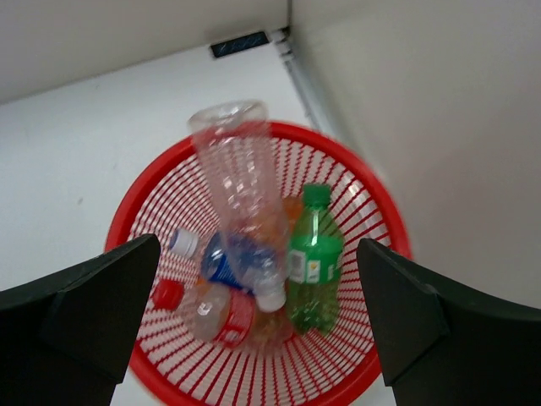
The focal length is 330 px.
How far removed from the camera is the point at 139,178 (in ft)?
0.969

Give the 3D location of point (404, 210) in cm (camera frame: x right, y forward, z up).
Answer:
(19.1, 47.1, -0.3)

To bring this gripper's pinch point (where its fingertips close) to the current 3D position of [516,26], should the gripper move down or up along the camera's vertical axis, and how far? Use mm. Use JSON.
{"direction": "up", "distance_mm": 146}

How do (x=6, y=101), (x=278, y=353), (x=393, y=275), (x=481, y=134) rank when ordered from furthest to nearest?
(x=6, y=101)
(x=278, y=353)
(x=481, y=134)
(x=393, y=275)

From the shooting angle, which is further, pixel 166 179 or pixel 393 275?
pixel 166 179

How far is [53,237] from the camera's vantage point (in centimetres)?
49.8

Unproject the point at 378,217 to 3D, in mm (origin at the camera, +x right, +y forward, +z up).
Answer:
(98, 300, -9)

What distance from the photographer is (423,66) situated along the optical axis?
33.7cm

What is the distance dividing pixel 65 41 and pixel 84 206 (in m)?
0.254

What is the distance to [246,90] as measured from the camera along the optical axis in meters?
0.577

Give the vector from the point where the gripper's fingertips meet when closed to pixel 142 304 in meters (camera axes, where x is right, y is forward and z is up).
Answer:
(-0.045, -0.019, -0.022)

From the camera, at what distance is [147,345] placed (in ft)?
0.886

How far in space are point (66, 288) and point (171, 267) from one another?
290 mm

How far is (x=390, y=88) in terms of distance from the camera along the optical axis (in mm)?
405

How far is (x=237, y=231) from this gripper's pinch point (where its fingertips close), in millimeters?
156

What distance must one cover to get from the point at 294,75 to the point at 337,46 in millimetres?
131

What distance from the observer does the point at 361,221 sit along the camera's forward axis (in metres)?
0.329

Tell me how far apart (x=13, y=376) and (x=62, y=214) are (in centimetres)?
51.8

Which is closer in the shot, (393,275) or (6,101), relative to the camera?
(393,275)

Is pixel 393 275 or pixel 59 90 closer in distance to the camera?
pixel 393 275

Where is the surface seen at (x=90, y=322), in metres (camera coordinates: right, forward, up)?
(-0.052, 0.094, -0.033)

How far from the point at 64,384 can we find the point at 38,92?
0.643 metres

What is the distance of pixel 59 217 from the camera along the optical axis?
0.507 m

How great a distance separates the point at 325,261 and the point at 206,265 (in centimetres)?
12.7

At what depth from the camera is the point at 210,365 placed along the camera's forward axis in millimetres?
299

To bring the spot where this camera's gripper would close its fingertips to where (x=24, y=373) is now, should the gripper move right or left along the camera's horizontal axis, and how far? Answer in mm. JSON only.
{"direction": "left", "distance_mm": 46}

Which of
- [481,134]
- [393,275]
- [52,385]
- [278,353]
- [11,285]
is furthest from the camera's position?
[11,285]
